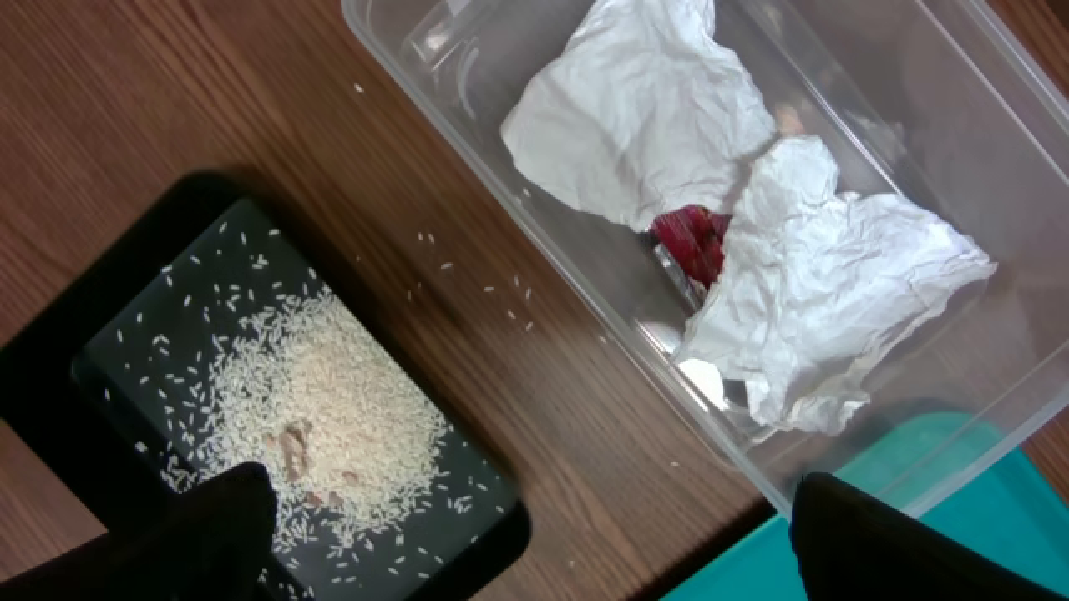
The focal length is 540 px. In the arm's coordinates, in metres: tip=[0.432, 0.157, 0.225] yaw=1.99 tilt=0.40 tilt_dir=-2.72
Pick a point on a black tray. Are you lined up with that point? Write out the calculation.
Black tray: at (84, 416)
Where the gripper would land: (534, 335)
Error right in the image: about -0.276 m
Error up in the image: about -0.054 m
Image right, in the arm's axes = (cos(yaw), sin(yaw)) = (cos(1.99), sin(1.99)) = (-0.407, 0.913)
Image up, in the arm's axes = (-sin(yaw), cos(yaw)) = (-0.913, -0.407)
Move = error right * image right + error up * image up = -0.276 * (-0.407, 0.913) + (-0.054) * (-0.913, -0.407) = (0.162, -0.230) m
Target = tip + move = (0.432, 0.157) + (0.162, -0.230) = (0.594, -0.073) m
Distance to move = sqrt(0.162^2 + (-0.230)^2) = 0.281 m
Lined up (within 0.02 m)? 0.281 >= 0.02, so no
